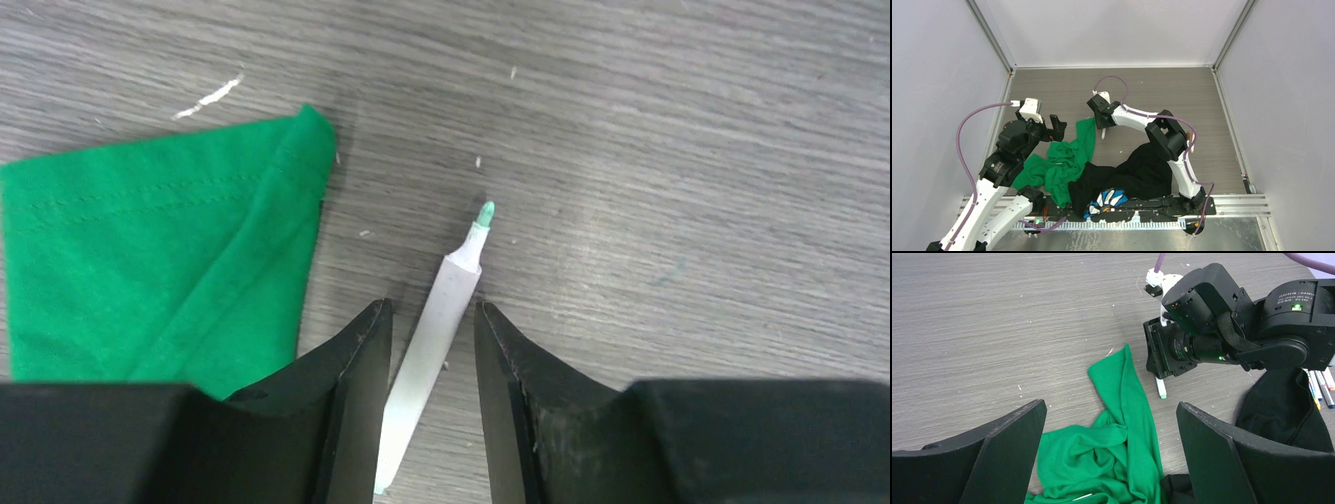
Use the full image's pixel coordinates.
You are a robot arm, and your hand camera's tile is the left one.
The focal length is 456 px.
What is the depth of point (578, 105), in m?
0.133
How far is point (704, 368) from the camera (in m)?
0.158
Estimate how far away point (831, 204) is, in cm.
14.0
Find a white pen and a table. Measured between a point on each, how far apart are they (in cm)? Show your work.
White pen: at (433, 346), depth ~ 15.1 cm
Table: at (682, 158), depth ~ 13.7 cm
Gap in the image plane ~ 9.6 cm
Depth gap = 15.1 - 13.7 = 1.4 cm
Distance = sqrt(gap in the image plane**2 + depth gap**2) = sqrt(9.6**2 + 1.4**2) = 9.7 cm
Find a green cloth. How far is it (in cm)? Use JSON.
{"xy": [158, 262], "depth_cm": 14.1}
